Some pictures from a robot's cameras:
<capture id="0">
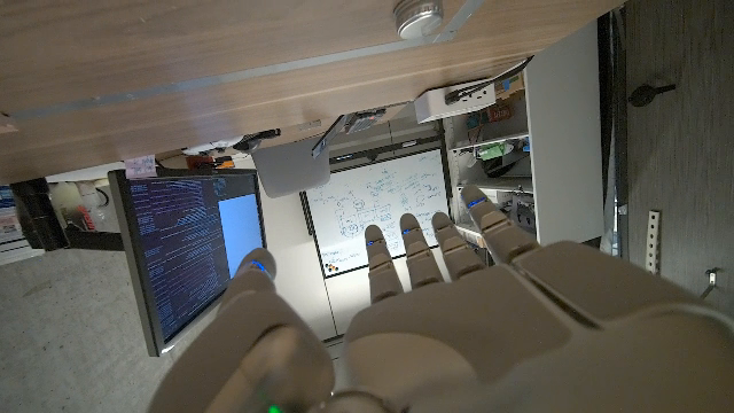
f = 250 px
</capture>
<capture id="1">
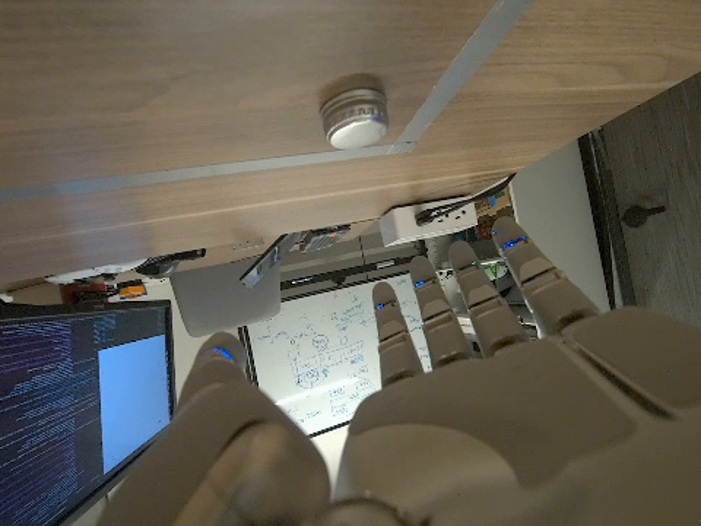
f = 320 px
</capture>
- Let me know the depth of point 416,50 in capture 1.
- 0.15 meters.
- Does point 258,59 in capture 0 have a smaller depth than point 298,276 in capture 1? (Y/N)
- Y.
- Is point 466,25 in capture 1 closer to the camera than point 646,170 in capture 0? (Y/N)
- Y.
